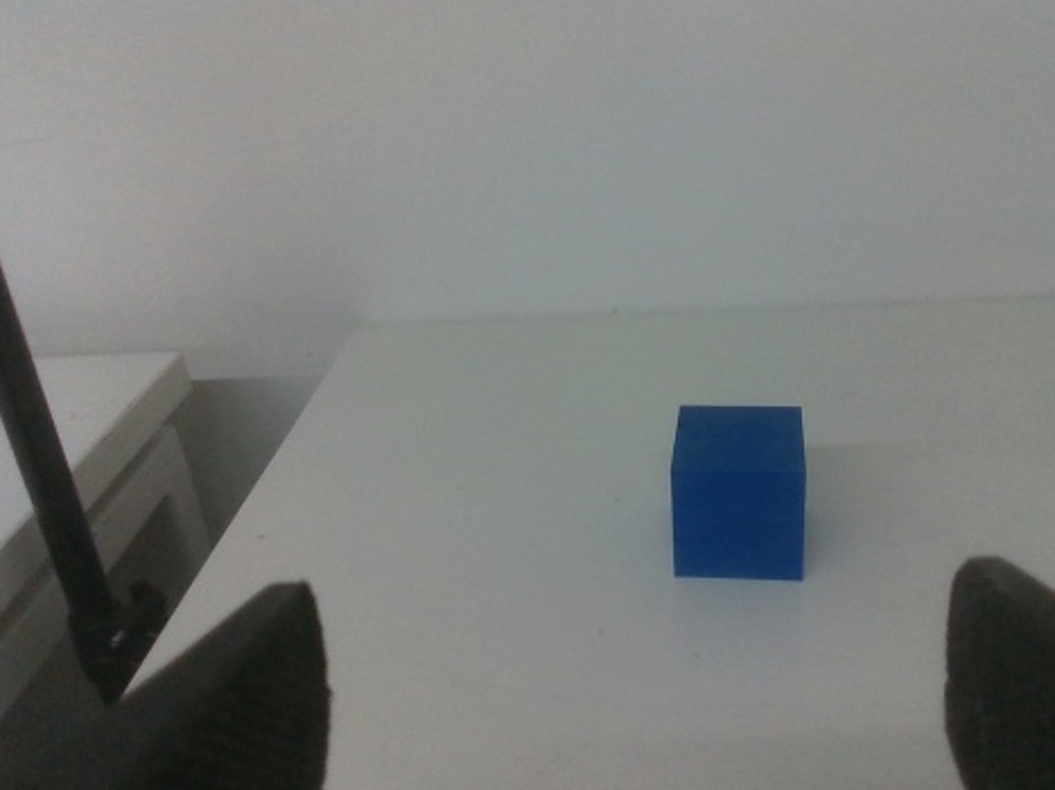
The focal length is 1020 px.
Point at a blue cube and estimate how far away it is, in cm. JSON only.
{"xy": [742, 495], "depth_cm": 38.9}
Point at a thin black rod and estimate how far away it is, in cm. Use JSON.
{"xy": [3, 364], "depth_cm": 41.2}
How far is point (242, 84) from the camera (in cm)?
59.9
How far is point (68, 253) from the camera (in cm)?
65.5
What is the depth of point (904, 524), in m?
0.435
